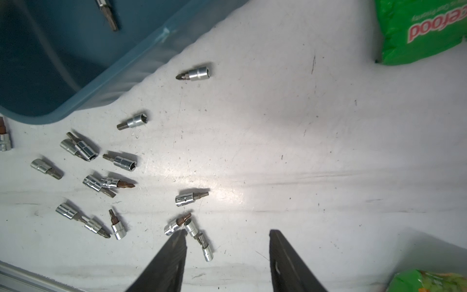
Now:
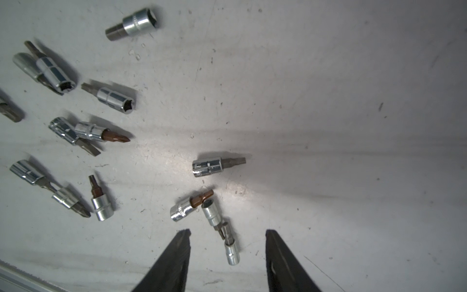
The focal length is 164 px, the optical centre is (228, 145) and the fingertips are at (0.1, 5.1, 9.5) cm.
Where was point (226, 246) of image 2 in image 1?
[203, 248]
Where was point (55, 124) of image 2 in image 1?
[87, 180]
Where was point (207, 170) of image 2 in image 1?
[184, 202]
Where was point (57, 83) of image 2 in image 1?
[88, 157]
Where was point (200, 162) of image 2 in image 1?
[180, 196]
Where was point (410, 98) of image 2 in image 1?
[297, 151]
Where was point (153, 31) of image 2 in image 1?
[145, 123]
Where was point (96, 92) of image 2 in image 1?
[113, 159]
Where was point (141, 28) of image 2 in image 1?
[137, 124]
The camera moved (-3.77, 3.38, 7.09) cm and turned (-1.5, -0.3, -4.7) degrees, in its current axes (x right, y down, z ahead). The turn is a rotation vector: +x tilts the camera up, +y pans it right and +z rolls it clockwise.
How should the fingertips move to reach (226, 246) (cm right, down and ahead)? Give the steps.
Match in image 1: (203, 248)
Lens distortion: small
Corrected for the turn = (203, 248) rotated by (1.5, 0.3, 4.7) degrees = (196, 240)
Disparity in x = 196 - 226 = -30 px
Pixels from centre = 196 - 228 = -32 px
Depth = (focal length · move right - pixels from centre · move ahead) / disparity = (164 · (-3.77) - (-32) · 7.09) / (-30) = (-618.28 - (-226.88)) / (-30) = -391.4 / (-30) = 13.0 cm
Right of the camera ≈ -0.1 cm
Down from the camera ≈ 7.4 cm
Offset = (right, down, depth) - fingertips = (-0.1, 7.4, 13.0) - (0.1, 5.1, 9.5) = (-0.2, 2.3, 3.5) cm
Would the fingertips close on that exact spot? no
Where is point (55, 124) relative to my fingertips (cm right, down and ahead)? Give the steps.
Match in image 1: (87, 180)
Lens distortion: small, but non-square pixels can throw off triangulation
Estimated depth ≈ 12.1 cm
Right of the camera = (x - centre x) · depth / focal length = (55 - 228) · 12.1 / 164 = -12.8 cm
Down from the camera = (y - centre y) · depth / focal length = (124 - 145) · 12.1 / 164 = -1.5 cm
Offset = (right, down, depth) - fingertips = (-12.8, -1.5, 12.1) - (0.1, 5.1, 9.5) = (-12.9, -6.6, 2.6) cm
Would the fingertips close on that exact spot? no
